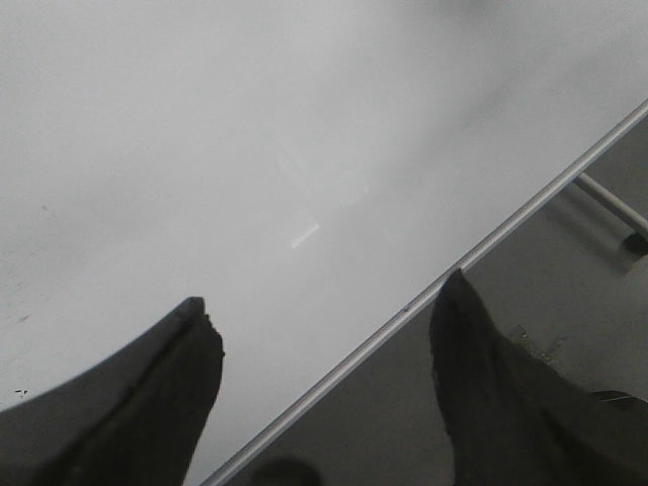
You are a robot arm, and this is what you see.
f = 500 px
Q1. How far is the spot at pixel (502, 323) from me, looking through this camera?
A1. Maybe 45.3 inches.

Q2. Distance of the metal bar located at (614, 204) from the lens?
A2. 47.3 inches, roughly.

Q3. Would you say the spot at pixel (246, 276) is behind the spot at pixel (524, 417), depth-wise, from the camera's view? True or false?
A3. true

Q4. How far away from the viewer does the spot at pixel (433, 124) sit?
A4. It's about 15.9 inches away.

